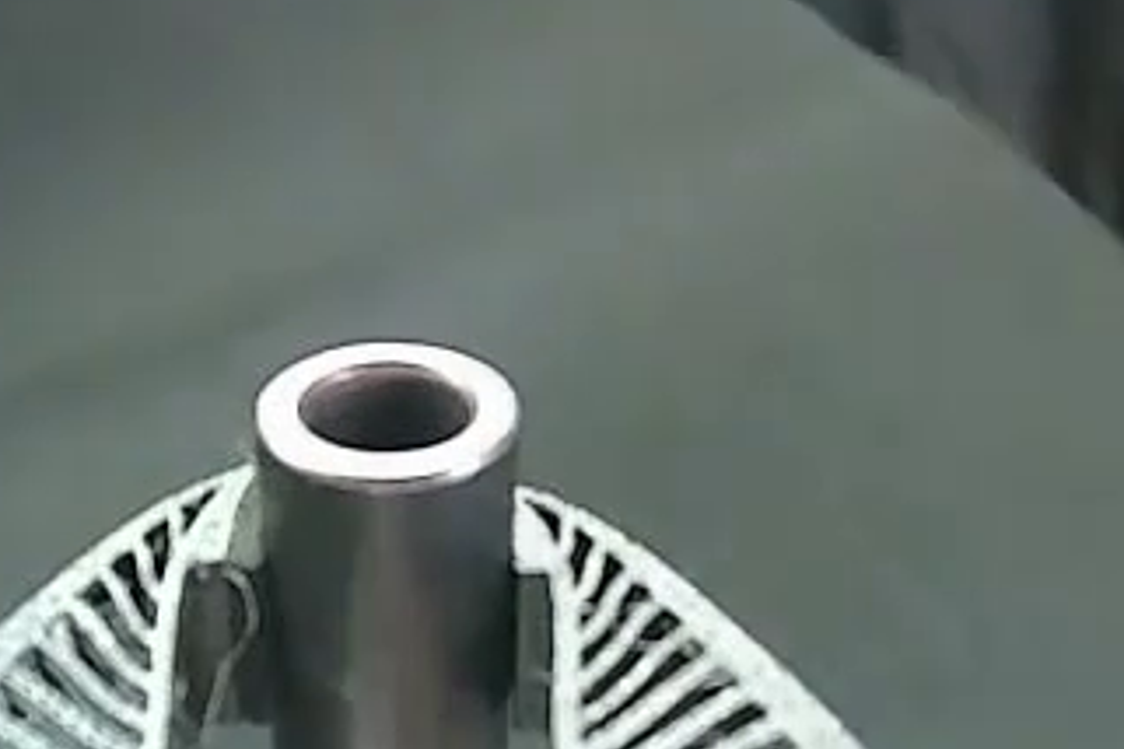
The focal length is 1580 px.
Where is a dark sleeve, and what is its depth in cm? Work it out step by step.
Position in the image: (386, 649)
Edge pixels: (262, 602), (517, 605)
Apparent size = √((517 - 262)² + (605 - 602)²) = 255 px
Actual size ≈ 2.0 cm
Depth = focal length · actual size / apparent size = 1580 · 2.0 / 255 = 12.4 cm
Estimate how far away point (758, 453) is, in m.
0.41
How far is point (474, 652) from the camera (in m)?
0.12
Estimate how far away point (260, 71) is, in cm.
48.0
